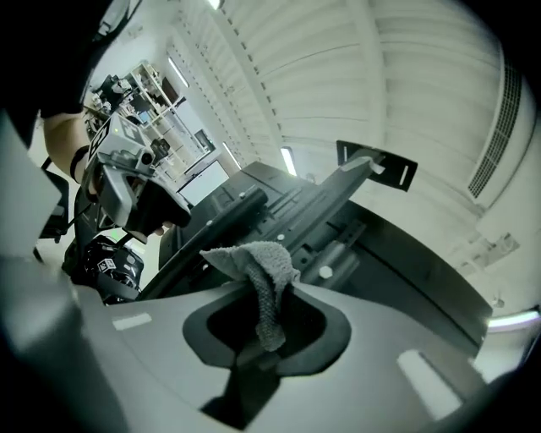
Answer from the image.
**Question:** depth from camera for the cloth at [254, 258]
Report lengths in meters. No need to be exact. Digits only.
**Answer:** 0.09

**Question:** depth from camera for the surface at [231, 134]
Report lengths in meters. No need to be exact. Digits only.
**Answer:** 3.82

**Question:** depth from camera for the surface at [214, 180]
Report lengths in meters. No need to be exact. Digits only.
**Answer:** 2.17

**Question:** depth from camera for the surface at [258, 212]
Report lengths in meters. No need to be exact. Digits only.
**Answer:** 0.29

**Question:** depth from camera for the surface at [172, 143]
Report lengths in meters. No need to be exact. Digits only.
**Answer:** 3.24

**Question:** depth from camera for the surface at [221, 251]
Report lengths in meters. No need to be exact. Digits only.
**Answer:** 0.10

